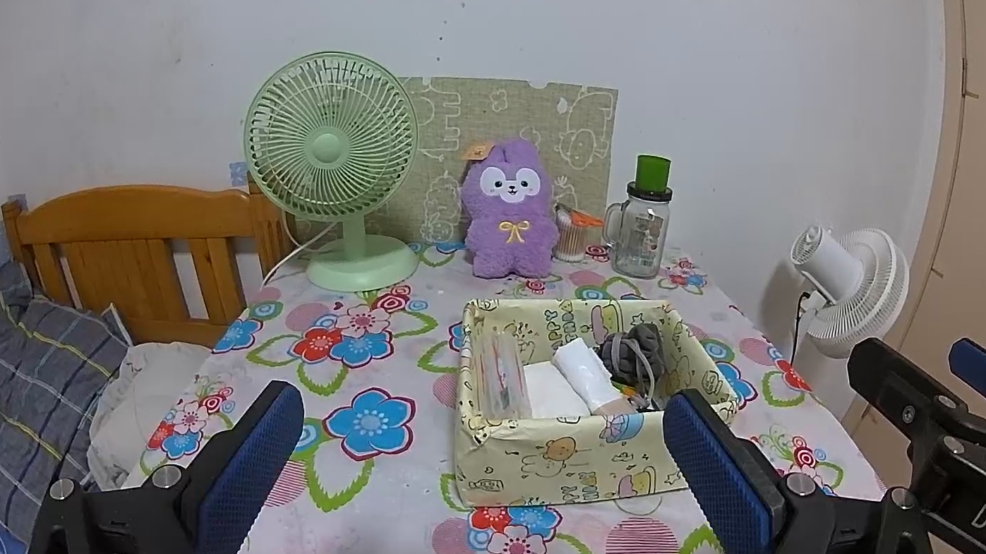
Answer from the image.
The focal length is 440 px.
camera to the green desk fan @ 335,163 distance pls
about 47.4 cm

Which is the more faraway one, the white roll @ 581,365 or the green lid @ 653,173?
the green lid

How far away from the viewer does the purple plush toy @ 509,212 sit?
about 62.6 cm

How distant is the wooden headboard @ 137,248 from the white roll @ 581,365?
about 88.6 cm

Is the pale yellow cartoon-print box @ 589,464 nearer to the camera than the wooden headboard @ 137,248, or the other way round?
the pale yellow cartoon-print box

